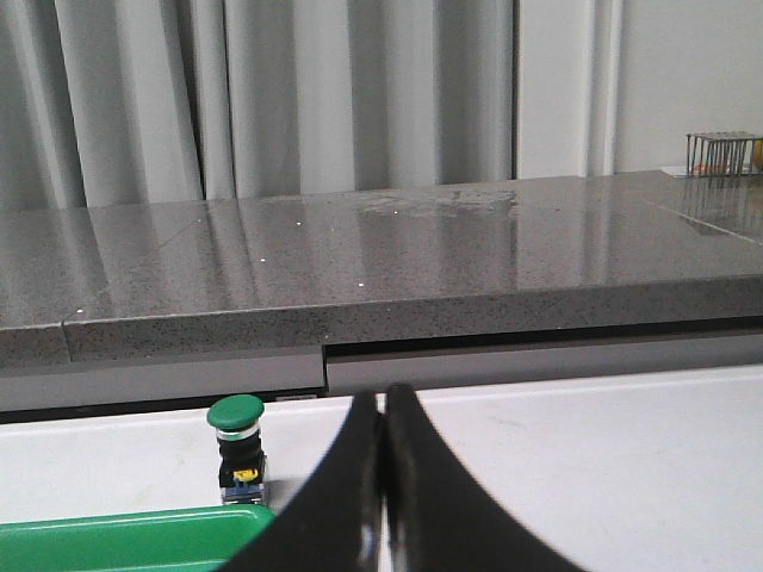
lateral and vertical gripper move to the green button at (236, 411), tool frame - left 10cm and down 16cm
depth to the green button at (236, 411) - 40cm
